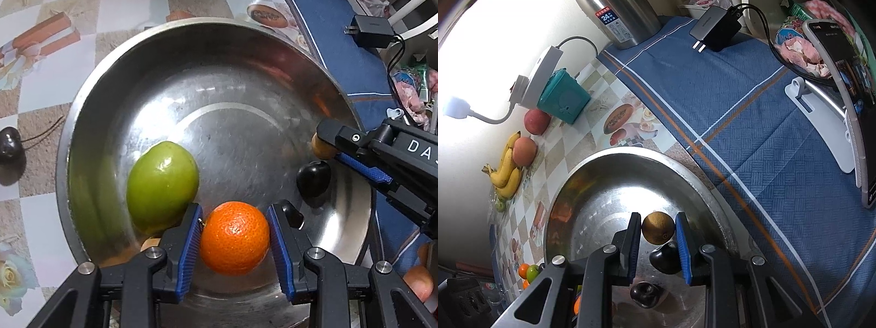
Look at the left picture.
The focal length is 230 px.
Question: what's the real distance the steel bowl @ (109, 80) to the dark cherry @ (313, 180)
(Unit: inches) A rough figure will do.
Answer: 6

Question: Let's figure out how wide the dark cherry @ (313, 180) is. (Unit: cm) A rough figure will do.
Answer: 3

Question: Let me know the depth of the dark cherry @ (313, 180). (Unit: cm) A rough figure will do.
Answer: 17

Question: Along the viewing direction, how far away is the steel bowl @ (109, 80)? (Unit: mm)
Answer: 121

